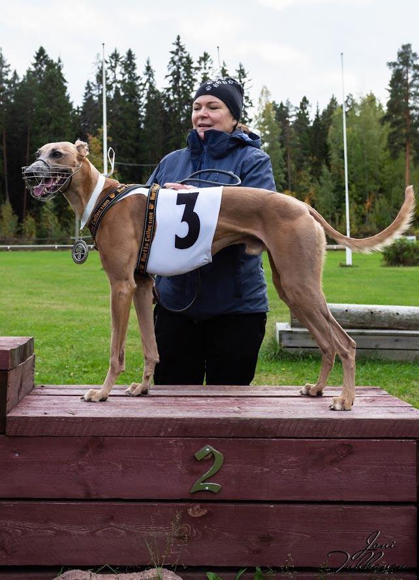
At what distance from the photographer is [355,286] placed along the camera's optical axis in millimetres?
18406

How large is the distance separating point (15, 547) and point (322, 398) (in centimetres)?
181

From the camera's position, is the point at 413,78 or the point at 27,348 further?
the point at 413,78

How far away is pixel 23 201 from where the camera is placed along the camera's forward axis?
63.3m

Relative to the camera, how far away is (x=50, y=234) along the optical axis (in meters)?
54.2

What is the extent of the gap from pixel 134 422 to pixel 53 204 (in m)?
55.9

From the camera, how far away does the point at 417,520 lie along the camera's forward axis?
294 cm

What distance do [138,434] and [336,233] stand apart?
1627 mm

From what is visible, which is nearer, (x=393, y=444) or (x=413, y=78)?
(x=393, y=444)

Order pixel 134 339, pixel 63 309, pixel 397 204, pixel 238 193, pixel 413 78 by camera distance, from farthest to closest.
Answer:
pixel 397 204, pixel 413 78, pixel 63 309, pixel 134 339, pixel 238 193

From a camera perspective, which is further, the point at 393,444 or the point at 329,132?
the point at 329,132

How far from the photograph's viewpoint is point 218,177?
418 centimetres

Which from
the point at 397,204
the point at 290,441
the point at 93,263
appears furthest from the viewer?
the point at 397,204

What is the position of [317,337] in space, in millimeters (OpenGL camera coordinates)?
(606, -267, -3459)

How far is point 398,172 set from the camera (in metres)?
63.5

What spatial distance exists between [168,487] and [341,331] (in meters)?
1.27

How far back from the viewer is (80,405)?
325 centimetres

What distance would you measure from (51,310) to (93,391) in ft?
33.8

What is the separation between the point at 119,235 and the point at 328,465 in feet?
5.43

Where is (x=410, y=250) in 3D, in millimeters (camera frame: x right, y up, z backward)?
(8987, 1754, -27594)

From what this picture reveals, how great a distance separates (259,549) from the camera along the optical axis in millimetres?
2959

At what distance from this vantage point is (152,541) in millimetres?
2941

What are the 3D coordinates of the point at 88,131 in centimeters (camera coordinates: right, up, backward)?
(-1329, 1741, -6762)
